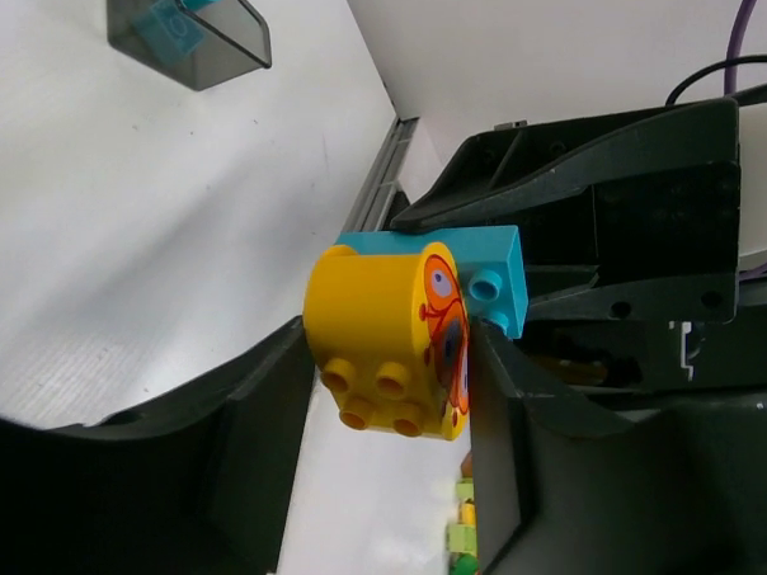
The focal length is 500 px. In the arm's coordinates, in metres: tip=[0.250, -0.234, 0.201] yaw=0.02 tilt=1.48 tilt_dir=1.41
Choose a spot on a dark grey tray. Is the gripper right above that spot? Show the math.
Dark grey tray: pixel (243, 42)
Spot straight below the gripper: (21, 397)
Gap right in the picture ≈ 0.028 m
Gap up in the picture ≈ 0.243 m
Picture right, in the arm's axes = (cos(yaw), sin(yaw)) = (cos(0.02), sin(0.02)) = (1.000, 0.020)
Picture up, in the arm's axes = (-sin(yaw), cos(yaw)) = (-0.020, 1.000)
Move = gap right × picture right + gap up × picture up = 0.028 × (1.000, 0.020) + 0.243 × (-0.020, 1.000) = (0.023, 0.244) m
Target = tip + move = (0.250, -0.234) + (0.023, 0.244) = (0.273, 0.010) m
Distance to move = √(0.023² + 0.244²) = 0.245 m
Lined up (within 0.02 m)? 0.245 ≥ 0.02, so no
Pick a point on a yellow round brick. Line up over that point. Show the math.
Yellow round brick: pixel (382, 340)
Spot straight below the gripper: (21, 397)
Gap right in the picture ≈ -0.018 m (measured in the arm's xy plane; from this camera angle, the point appears right of the landing spot)
Gap up in the picture ≈ -0.012 m (measured in the arm's xy plane; from this camera angle, the point appears above the landing spot)
Picture right, in the arm's axes = (cos(yaw), sin(yaw)) = (cos(0.02), sin(0.02)) = (1.000, 0.020)
Picture up, in the arm's axes = (-sin(yaw), cos(yaw)) = (-0.020, 1.000)
Move = gap right × picture right + gap up × picture up = -0.018 × (1.000, 0.020) + (-0.012) × (-0.020, 1.000) = (-0.018, -0.012) m
Target = tip + move = (0.250, -0.234) + (-0.018, -0.012) = (0.232, -0.246) m
Distance to move = √((-0.018)² + (-0.012)²) = 0.022 m
Lined up before moving (within 0.02 m)? 0.022 ≥ 0.02, so no
